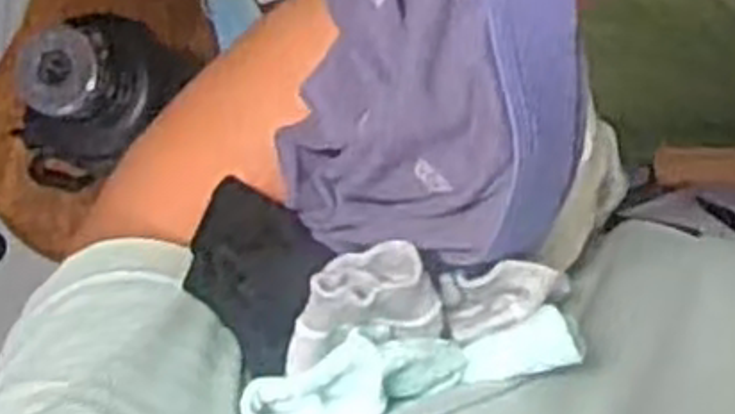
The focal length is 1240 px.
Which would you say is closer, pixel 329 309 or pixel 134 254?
pixel 329 309

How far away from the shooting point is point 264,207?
410 millimetres

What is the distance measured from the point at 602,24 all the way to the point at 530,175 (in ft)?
3.607

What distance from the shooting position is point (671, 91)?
4.757ft

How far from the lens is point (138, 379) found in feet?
1.238

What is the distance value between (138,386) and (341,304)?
2.73 inches

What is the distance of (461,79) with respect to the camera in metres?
0.340

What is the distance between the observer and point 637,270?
507mm

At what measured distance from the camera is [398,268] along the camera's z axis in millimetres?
373

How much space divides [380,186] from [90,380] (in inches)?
4.12

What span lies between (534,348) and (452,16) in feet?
0.346

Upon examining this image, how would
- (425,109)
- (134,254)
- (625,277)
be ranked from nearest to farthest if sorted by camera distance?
(425,109) → (134,254) → (625,277)

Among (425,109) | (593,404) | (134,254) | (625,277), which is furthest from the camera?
(625,277)

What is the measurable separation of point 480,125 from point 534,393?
0.295 ft

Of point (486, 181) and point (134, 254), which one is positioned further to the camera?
point (134, 254)

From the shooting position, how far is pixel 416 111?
13.55 inches

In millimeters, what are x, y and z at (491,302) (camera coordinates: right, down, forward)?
(39, 30, 392)

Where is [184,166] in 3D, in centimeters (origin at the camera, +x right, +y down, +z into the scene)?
(-6.3, -1.4, 44.0)

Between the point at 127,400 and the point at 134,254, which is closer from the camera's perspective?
the point at 127,400

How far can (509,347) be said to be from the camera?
376 millimetres

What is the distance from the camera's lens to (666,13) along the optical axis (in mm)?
1411

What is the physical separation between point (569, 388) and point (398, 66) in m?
0.119

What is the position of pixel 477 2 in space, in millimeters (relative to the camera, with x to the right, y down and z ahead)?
(30, -55, 335)
